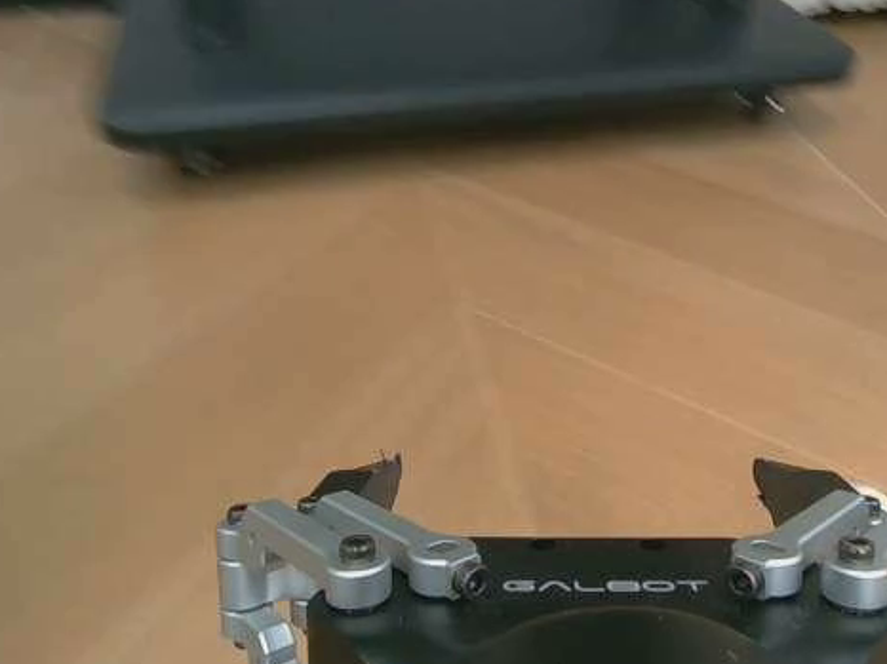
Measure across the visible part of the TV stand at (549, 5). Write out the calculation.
Physical size: about 68.5 cm
Endpoints: (124, 5), (787, 5)
Apparent size = 787 - 124 = 663 px
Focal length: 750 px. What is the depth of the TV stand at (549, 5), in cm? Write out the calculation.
Distance = focal length * physical size / apparent size = 750 * 68.5 / 663 = 77.5 cm
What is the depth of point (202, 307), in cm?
52.9
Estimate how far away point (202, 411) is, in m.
0.459
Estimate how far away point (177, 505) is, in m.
0.410
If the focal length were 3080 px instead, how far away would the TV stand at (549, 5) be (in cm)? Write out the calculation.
Distance = focal length * physical size / apparent size = 3080 * 68.5 / 663 = 318.2 cm
